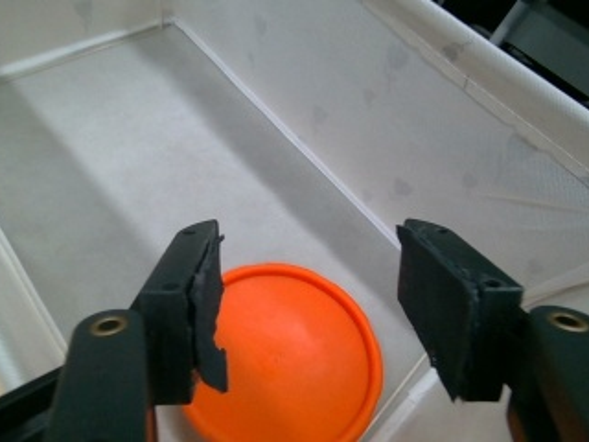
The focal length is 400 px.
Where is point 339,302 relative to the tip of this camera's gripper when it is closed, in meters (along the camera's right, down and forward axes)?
(0.030, 0.053, 0.191)

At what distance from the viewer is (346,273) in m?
0.35

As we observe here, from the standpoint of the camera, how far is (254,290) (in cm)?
29.2

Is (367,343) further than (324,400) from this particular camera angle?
Yes

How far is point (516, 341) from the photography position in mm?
74

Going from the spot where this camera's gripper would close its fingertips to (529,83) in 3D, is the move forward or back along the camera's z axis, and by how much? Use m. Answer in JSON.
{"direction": "forward", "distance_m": 0.114}

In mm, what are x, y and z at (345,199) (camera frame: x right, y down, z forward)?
(48, -20, 386)

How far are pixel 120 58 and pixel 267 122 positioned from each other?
0.17 meters

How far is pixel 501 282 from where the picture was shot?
0.247 feet

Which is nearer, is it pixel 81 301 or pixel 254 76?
pixel 81 301

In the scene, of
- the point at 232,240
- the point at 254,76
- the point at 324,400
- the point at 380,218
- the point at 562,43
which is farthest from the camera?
the point at 562,43

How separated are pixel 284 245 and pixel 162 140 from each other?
15.3 cm

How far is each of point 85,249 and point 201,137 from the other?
0.15 meters

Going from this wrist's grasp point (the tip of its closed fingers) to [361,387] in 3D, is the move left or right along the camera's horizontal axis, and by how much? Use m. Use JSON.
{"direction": "right", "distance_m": 0.042}

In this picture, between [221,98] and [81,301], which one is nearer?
[81,301]

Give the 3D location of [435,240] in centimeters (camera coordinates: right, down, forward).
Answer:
(3.2, 0.4, 9.3)

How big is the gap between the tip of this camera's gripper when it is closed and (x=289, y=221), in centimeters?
24.9

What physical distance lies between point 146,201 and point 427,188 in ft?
0.77

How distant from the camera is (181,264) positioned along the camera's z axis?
8.1 cm

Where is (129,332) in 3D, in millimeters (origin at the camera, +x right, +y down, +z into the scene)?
(-27, 18, 64)

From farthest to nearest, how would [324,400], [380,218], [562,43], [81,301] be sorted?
[562,43]
[380,218]
[81,301]
[324,400]

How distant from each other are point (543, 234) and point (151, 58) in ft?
1.30

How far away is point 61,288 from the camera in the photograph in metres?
0.29

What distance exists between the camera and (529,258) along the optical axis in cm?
28.7

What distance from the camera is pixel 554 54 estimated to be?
1357 mm

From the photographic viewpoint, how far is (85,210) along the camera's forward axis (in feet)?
1.06
